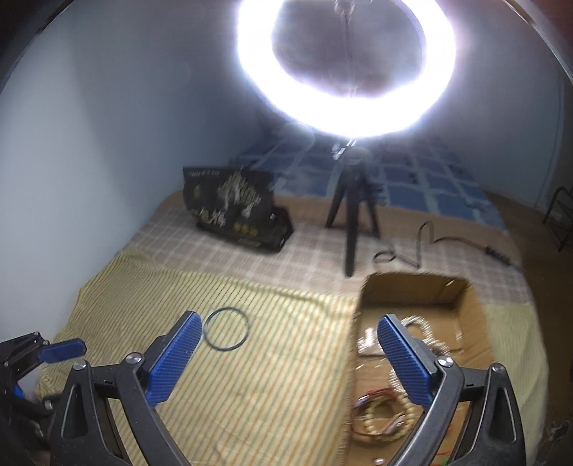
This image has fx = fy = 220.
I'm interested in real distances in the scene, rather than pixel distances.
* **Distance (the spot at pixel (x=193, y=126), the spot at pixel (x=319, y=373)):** 30.7 in
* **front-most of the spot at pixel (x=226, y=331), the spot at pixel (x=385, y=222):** The spot at pixel (x=226, y=331)
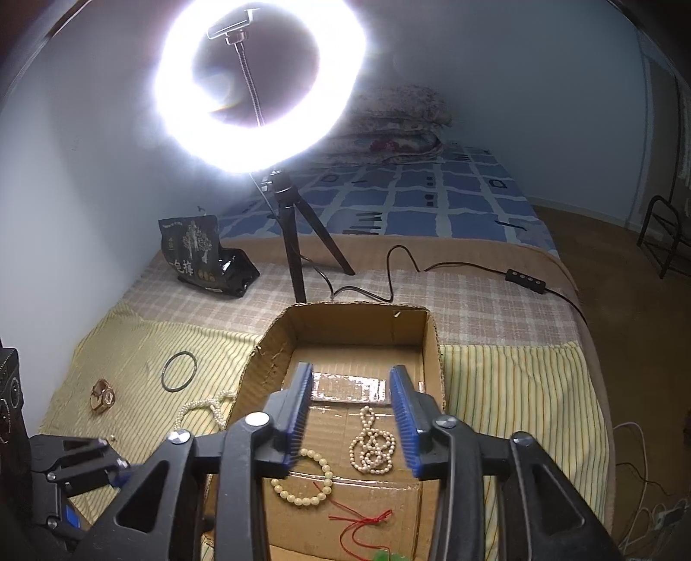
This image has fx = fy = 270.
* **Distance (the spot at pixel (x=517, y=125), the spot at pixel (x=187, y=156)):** 60.8 in
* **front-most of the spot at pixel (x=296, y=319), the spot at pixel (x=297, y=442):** The spot at pixel (x=297, y=442)
